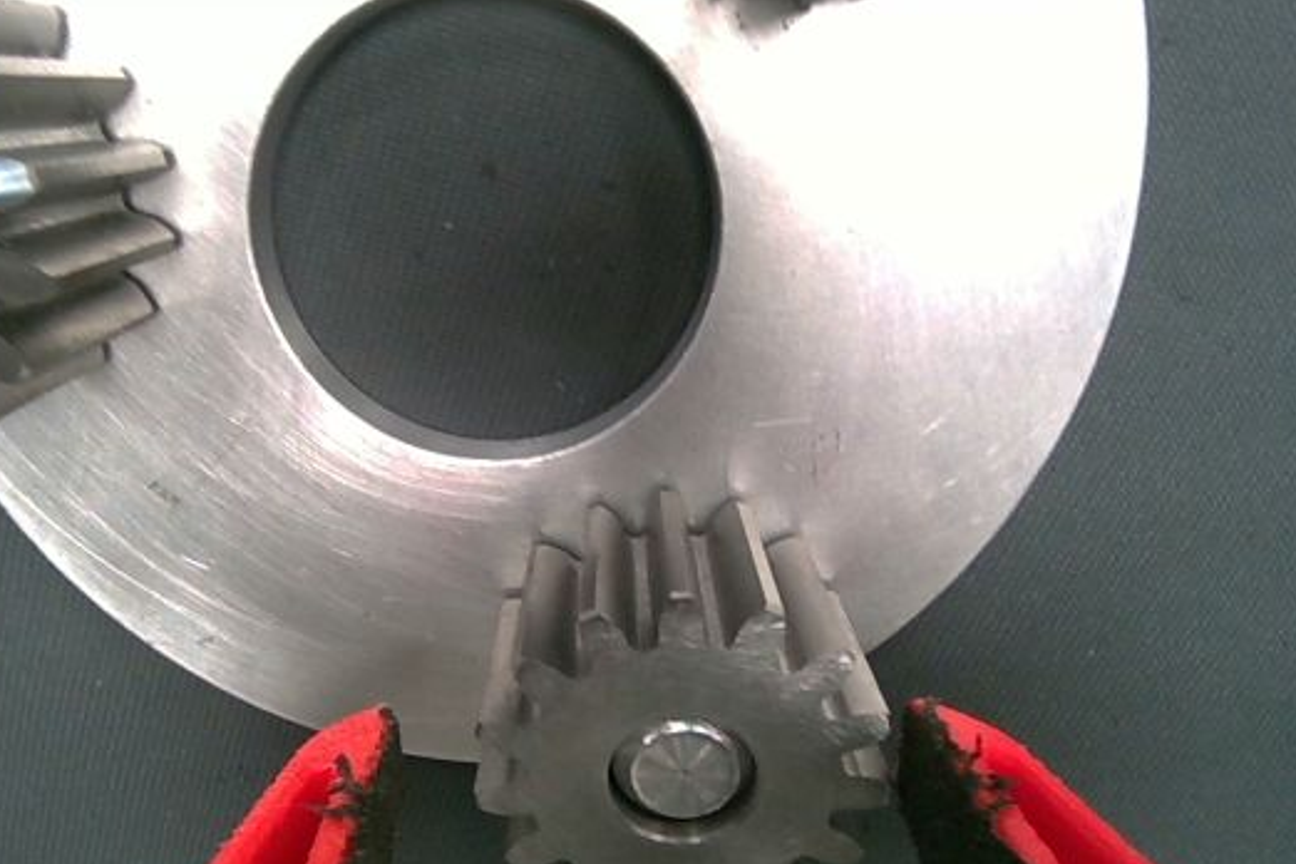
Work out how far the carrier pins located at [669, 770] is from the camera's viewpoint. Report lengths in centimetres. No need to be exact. About 9 cm
